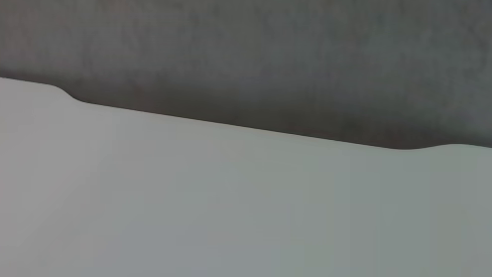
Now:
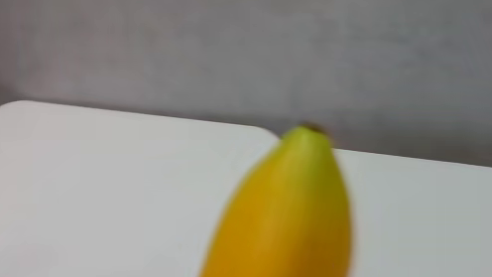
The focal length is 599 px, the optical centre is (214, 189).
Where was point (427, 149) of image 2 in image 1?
[213, 109]
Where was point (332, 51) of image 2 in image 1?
[121, 8]
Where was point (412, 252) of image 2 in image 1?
[177, 202]
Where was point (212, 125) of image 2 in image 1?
[8, 78]
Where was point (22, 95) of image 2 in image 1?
out of view
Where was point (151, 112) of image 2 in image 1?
out of view
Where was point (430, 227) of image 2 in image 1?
[198, 180]
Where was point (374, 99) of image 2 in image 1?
[164, 59]
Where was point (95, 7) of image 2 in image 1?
out of view
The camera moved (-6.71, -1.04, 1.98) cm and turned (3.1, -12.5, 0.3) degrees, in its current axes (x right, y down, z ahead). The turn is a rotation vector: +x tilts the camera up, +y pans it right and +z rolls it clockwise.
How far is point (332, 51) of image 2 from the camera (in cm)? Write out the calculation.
In image 1: (121, 8)
Lens distortion: small
Without the rotation = (121, 8) rotated by (-3.1, 12.5, -0.3) degrees = (252, 45)
Shift in x = 252 − 332 = -80 px
Pixels from centre = 252 − 214 = 38 px
Depth = (focal length × move right − pixels from centre × move ahead) ÷ shift = (599 × (-6.71) − 38 × 1.98) ÷ (-80) = (-4019.29 − 75.24) ÷ (-80) = -4094.53 ÷ (-80) = 51.2 cm
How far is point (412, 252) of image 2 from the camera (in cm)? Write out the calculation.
In image 1: (177, 202)
Lens distortion: small
Without the rotation = (177, 202) rotated by (-3.1, 12.5, -0.3) degrees = (309, 235)
Shift in x = 309 − 412 = -103 px
Pixels from centre = 309 − 214 = 95 px
Depth = (focal length × move right − pixels from centre × move ahead) ÷ shift = (599 × (-6.71) − 95 × 1.98) ÷ (-103) = (-4019.29 − 188.1) ÷ (-103) = -4207.39 ÷ (-103) = 40.8 cm
